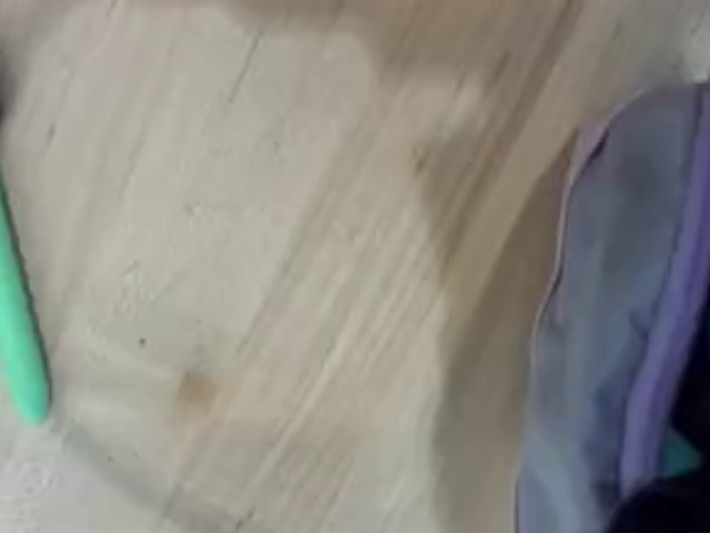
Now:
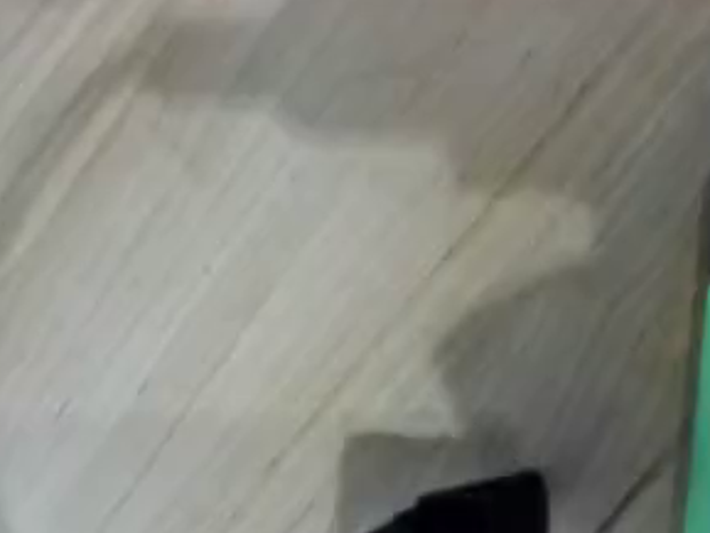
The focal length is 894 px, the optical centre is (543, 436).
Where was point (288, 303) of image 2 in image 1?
out of view
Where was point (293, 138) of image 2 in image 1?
out of view
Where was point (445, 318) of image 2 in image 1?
out of view
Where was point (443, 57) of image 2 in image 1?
out of view
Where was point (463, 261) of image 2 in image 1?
out of view
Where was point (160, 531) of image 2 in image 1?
out of view
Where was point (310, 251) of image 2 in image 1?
out of view
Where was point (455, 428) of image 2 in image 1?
out of view
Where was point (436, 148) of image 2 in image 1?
out of view
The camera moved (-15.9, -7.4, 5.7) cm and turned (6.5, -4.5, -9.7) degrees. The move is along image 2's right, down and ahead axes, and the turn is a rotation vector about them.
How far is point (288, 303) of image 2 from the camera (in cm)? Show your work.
In image 1: out of view, so can't triangulate
Depth by eye ≈ 19.5 cm
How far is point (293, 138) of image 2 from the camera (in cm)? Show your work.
In image 1: out of view, so can't triangulate
Depth by eye ≈ 18.9 cm
